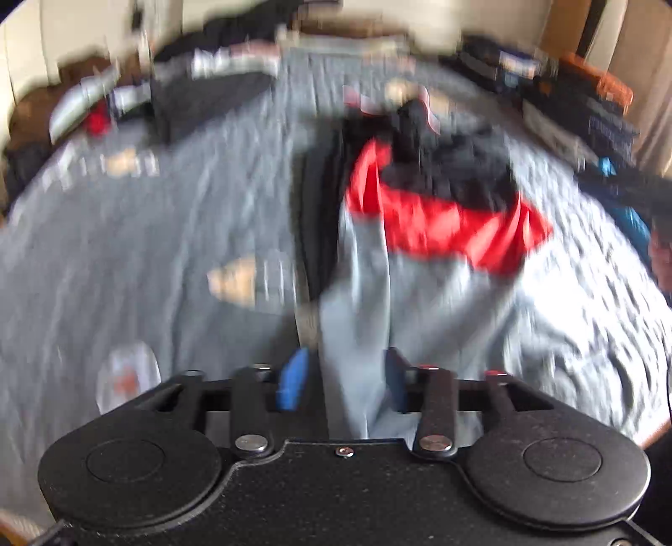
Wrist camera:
depth of pixel column 202, row 90:
50.7 centimeters
depth at pixel column 347, row 341:
26.0 centimeters
pixel column 282, row 50 distance from lens:
96.5 centimeters
lens-to-pixel column 488, row 112 distance:
77.8 centimeters
distance between pixel column 446, row 523 and pixel column 282, row 50:
133.0 centimeters
distance from pixel column 518, row 193 to pixel column 202, row 90:
63.1 centimeters
pixel column 224, row 323 depth estimate:
26.1 centimeters
